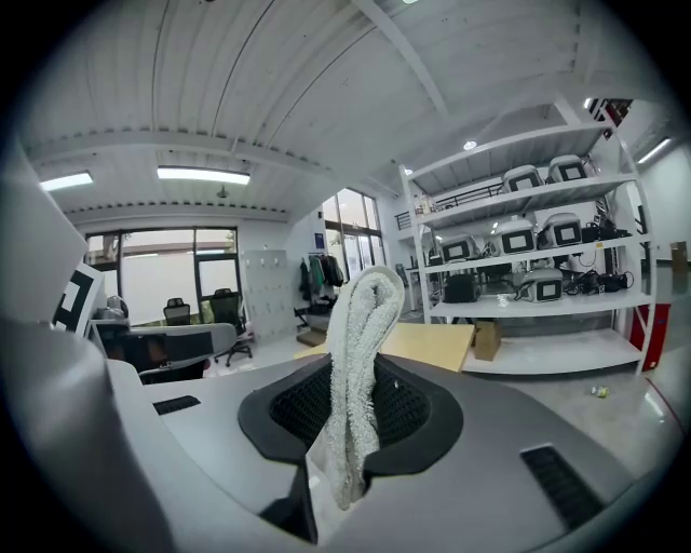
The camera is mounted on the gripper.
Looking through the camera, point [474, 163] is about 1.02 meters away.
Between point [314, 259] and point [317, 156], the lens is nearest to point [317, 156].
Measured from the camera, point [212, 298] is 2.16 meters away.
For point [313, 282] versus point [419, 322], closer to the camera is point [419, 322].
